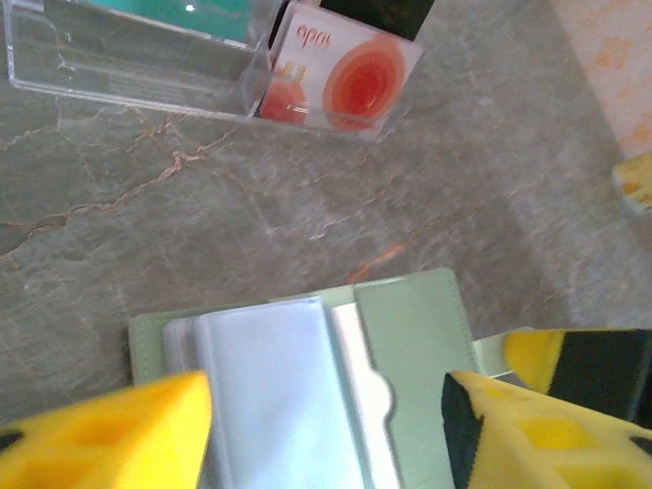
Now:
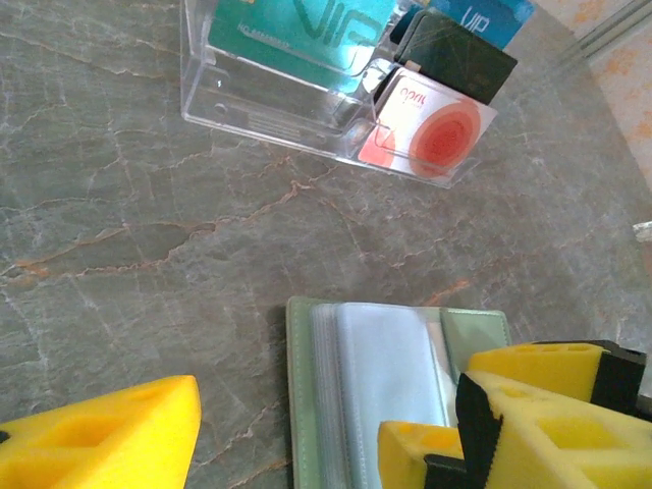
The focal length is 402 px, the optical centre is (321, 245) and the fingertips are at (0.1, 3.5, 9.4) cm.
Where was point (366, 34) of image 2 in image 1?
out of view
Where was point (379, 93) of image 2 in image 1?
[273, 35]
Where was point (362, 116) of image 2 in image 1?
[257, 66]
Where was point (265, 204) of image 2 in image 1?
[137, 184]
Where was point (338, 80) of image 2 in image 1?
[221, 23]
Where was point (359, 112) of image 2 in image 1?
[254, 61]
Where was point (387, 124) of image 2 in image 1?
[288, 73]
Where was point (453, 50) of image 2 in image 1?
out of view
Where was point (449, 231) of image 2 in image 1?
[381, 191]
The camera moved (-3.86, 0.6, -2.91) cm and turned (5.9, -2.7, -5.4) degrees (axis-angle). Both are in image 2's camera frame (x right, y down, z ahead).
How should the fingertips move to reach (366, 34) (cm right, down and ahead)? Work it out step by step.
In image 1: out of view, so can't triangulate
Estimated depth ~ 21.1 cm
Right of the camera = (x - centre x) * depth / focal length = (366 - 321) * 21.1 / 402 = 2.4 cm
Down from the camera = (y - centre y) * depth / focal length = (34 - 245) * 21.1 / 402 = -11.1 cm
From the fingertips = (right, down, depth) - fingertips = (2.4, -11.1, 21.1) - (0.1, 3.5, 9.4) = (2.3, -14.6, 11.7) cm
Between the fingers? no
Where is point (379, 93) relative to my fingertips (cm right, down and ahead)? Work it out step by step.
In image 1: (273, 35)
Lens distortion: small
With the camera's turn undone = (273, 35) rotated by (-5.9, 2.7, 5.4) degrees = (311, 83)
Disparity in x = 311 - 379 = -68 px
Pixels from centre = 311 - 321 = -10 px
Depth = (focal length * move right - pixels from centre * move ahead) / disparity = (402 * (-3.86) - (-10) * (-2.91)) / (-68) = (-1551.72 - 29.1) / (-68) = -1580.82 / (-68) = 23.2 cm
Right of the camera = (x - centre x) * depth / focal length = (379 - 321) * 23.2 / 402 = 3.3 cm
Down from the camera = (y - centre y) * depth / focal length = (93 - 245) * 23.2 / 402 = -8.8 cm
From the fingertips = (right, down, depth) - fingertips = (3.3, -8.8, 23.2) - (0.1, 3.5, 9.4) = (3.2, -12.3, 13.8) cm
Between the fingers? no
